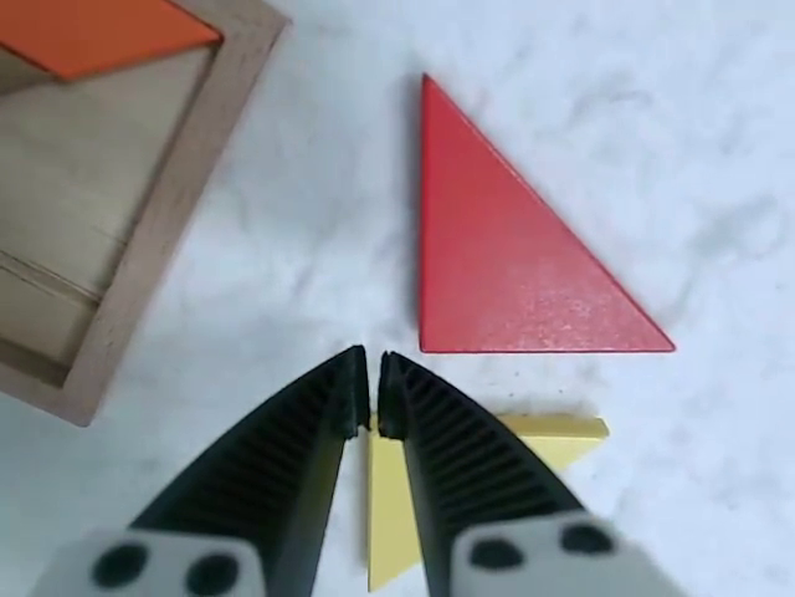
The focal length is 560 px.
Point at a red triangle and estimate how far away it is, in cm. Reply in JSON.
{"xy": [509, 280], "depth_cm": 13.8}
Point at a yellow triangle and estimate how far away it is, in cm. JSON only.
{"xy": [559, 440], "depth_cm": 15.8}
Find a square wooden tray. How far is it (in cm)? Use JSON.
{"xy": [97, 208], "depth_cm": 13.8}
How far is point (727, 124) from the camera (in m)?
0.132
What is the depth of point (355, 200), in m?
0.139
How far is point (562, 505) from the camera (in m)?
0.088
